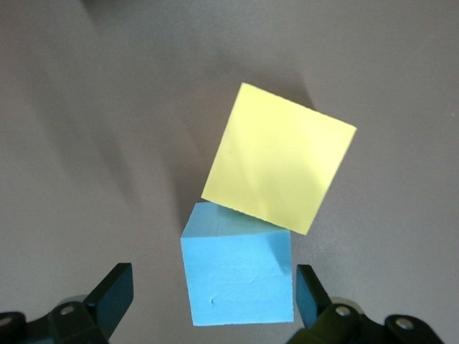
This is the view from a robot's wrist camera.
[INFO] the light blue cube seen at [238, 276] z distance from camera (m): 0.152
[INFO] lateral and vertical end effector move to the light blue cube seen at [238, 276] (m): 0.014 to the right, 0.008 up
